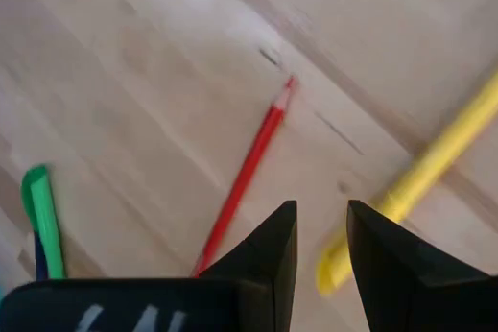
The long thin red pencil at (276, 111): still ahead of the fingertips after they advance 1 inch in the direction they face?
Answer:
Yep.
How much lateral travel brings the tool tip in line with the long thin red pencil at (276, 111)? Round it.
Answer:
My estimate is 2 centimetres to the left.
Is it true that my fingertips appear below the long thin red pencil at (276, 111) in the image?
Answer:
Yep.
